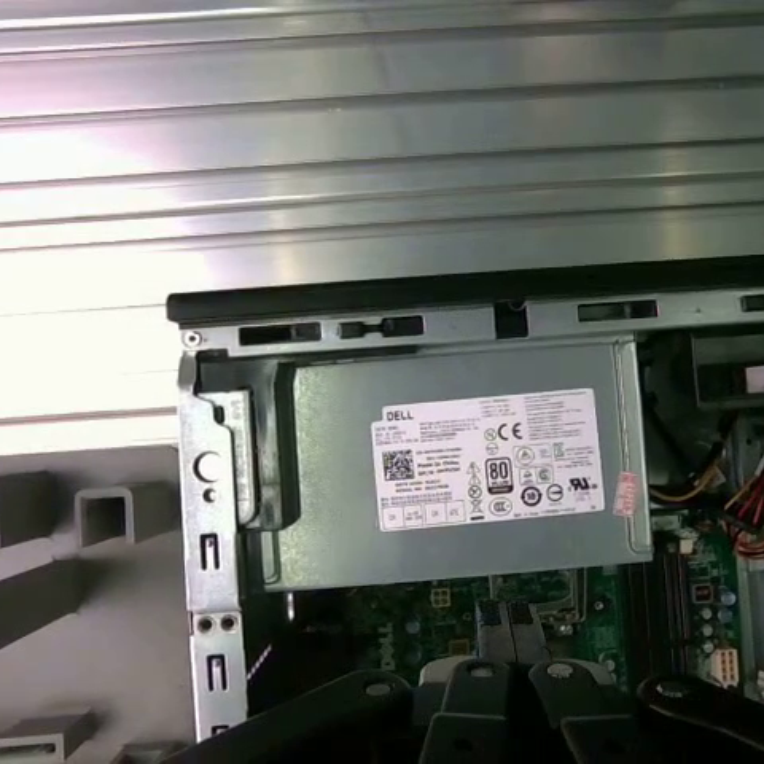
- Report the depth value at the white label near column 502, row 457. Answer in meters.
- Close to 0.217 meters.
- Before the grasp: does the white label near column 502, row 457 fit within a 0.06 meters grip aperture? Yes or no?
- yes
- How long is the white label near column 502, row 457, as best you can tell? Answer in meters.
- Somewhere around 0.077 meters.
